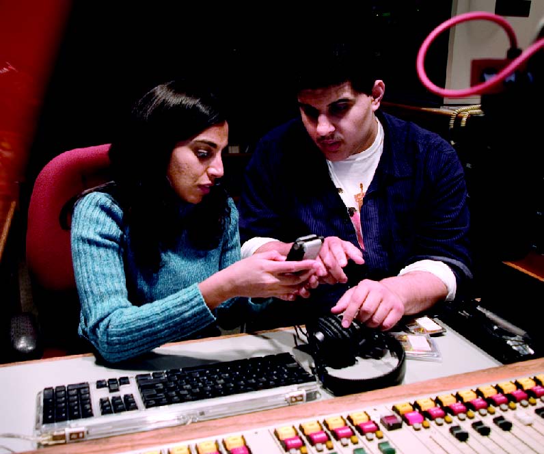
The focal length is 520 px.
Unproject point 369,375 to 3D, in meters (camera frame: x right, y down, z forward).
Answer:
(0.22, 0.34, 1.17)

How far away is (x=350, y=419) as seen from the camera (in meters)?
0.92

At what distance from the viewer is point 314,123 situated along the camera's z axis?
5.50 ft

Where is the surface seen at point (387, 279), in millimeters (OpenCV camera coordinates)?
(348, 158, 1560)

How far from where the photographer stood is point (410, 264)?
5.89 feet

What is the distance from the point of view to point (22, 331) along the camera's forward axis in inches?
57.6

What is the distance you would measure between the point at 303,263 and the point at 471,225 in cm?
152

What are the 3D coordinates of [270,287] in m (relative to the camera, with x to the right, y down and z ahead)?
(0.00, 0.15, 1.25)

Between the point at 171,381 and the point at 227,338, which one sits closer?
the point at 171,381

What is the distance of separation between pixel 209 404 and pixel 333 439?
0.27m

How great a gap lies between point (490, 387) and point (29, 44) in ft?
8.61

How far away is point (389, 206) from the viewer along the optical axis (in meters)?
1.82

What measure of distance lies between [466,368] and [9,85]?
8.10 feet

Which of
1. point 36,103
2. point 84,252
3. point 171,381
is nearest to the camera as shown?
point 171,381

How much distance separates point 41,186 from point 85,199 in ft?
1.15

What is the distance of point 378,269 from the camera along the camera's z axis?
181 cm

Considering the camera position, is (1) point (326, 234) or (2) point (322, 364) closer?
(2) point (322, 364)

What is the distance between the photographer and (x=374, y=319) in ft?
4.16

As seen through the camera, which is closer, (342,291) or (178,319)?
(178,319)

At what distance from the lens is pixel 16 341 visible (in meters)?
1.42

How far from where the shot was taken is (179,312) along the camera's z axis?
4.09 feet

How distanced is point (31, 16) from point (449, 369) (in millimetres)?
2258

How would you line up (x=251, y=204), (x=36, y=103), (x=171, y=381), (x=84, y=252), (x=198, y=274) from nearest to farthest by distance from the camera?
(x=171, y=381)
(x=84, y=252)
(x=198, y=274)
(x=251, y=204)
(x=36, y=103)
